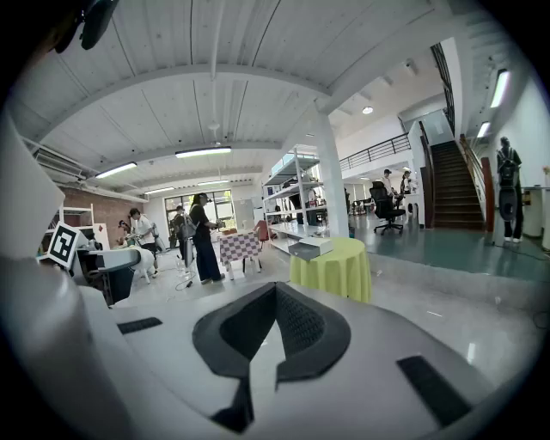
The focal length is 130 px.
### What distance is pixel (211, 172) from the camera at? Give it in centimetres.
430.0 cm

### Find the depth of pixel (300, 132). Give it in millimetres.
2455 mm

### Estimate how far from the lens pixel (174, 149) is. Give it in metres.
2.294 m

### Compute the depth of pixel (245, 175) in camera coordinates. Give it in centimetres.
516.4 cm

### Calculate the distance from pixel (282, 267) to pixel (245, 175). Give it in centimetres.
410.4 cm

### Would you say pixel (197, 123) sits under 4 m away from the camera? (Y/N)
Y

